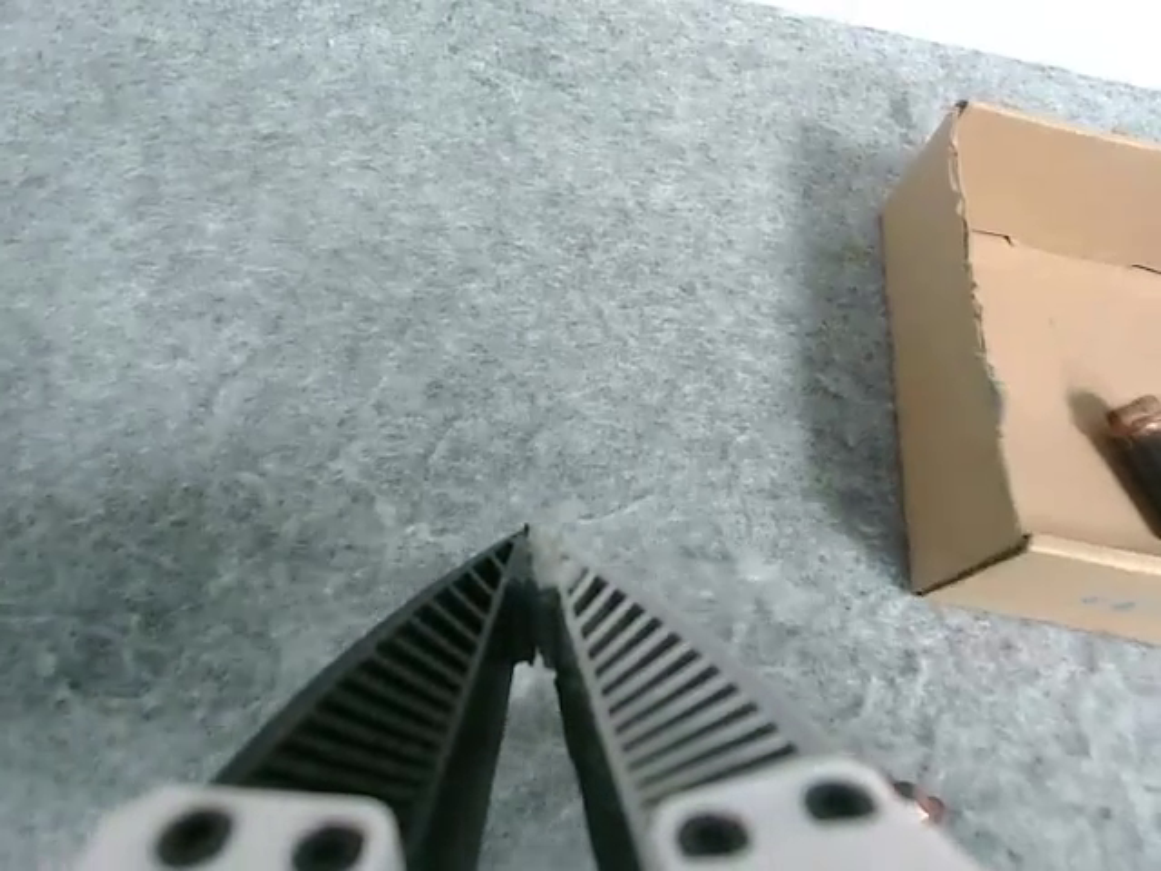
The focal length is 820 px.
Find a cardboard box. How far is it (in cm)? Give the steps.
Location: (944, 363)
Edge pixels: (1021, 113), (1021, 617)
Span in the image = 617 - 113 = 504 px
Physical span ≈ 15.6 cm
Distance from the camera = focal length * physical span / span in the image = 820 * 15.6 / 504 = 25.4 cm
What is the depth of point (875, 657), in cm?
22.5
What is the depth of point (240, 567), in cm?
20.7
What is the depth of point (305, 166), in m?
0.267
